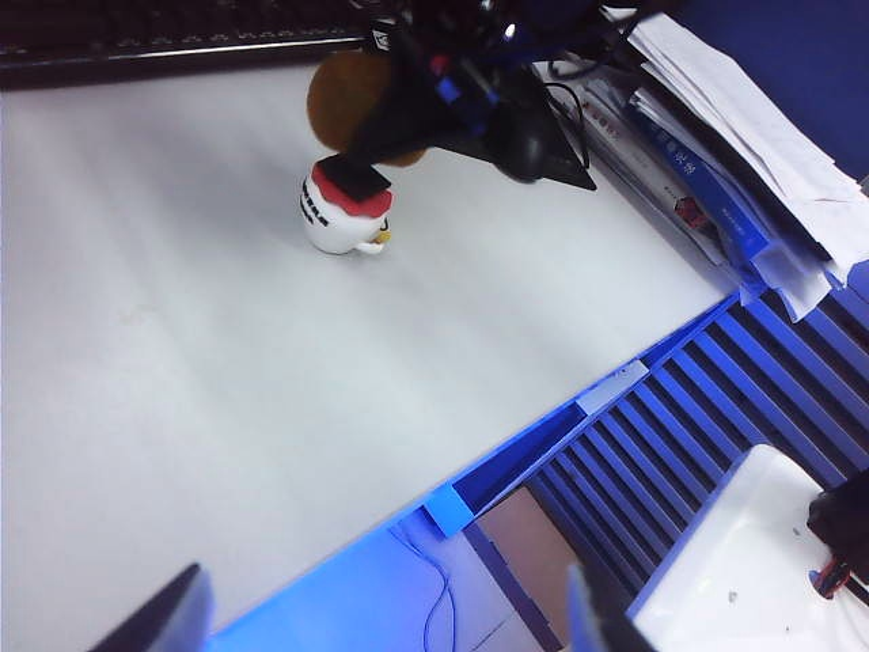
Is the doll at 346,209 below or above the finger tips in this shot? In the shot, the doll at 346,209 is above the finger tips.
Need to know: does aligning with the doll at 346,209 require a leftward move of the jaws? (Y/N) Y
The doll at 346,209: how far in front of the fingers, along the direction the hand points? Looking down the gripper's axis, the fingertips are behind the doll at 346,209 by 28.8 centimetres.
